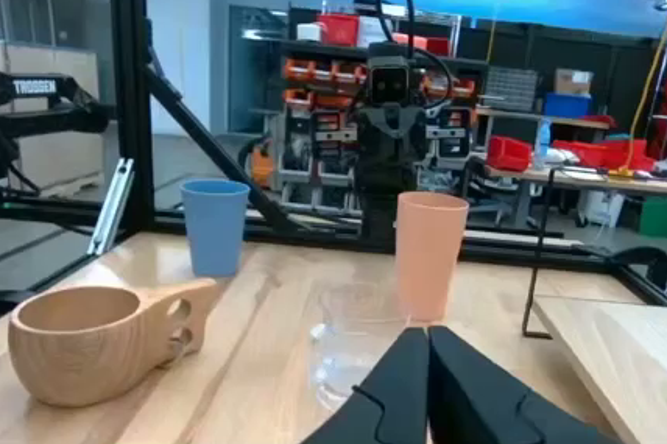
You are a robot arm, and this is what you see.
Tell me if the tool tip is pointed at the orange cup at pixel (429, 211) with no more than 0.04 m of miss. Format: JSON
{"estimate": false}
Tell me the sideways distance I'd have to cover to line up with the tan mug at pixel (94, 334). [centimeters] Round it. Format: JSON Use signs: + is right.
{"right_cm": -20}
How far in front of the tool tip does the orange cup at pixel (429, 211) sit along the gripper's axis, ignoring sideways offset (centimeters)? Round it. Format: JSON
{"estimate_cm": 39}
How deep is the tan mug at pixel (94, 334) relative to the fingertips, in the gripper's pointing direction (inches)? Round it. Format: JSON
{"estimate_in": 8}
